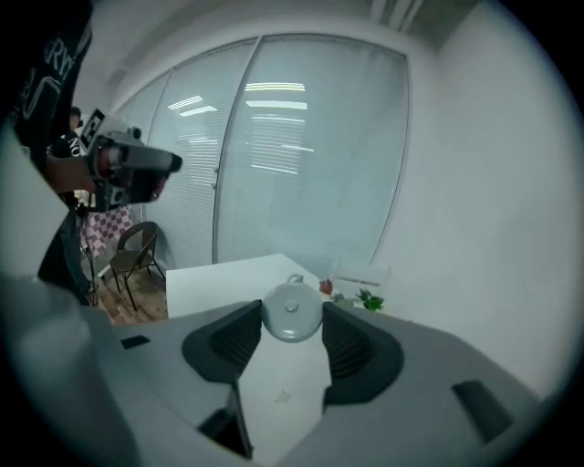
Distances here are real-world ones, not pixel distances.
Prompt: Tell me the distance between point (335,180) and point (177,146). Use a full sentence.
Response: In the real scene, point (335,180) and point (177,146) are separated by 1239 mm, point to point.

Prompt: How far is point (271,137) located from point (187,191)? Tell me briefly.
Response: As the crow flies, point (271,137) to point (187,191) is 736 mm.

Prompt: In this picture, how far from the camera is point (215,203)? Tell me briefly.
Response: The camera is separated from point (215,203) by 861 mm.

Prompt: From point (232,133), how far is point (405,153)? Tell me briefly.
Response: The Euclidean distance from point (232,133) to point (405,153) measures 1073 mm.

Prompt: Can you tell me whether point (232,133) or point (405,153) is closer to the camera? Use a full sentence.
Response: Of point (232,133) and point (405,153), the one in front from the camera's view is point (405,153).

Prompt: Point (187,191): less than 600 mm from camera?
Response: Nope.

Prompt: Can you tell how far point (177,146) is from the camera? Tell me briefly.
Response: Point (177,146) sits 799 mm from the camera.

Prompt: Quick one: depth of point (271,137)? Tell me briefly.
Response: From the lens, point (271,137) is about 712 mm away.

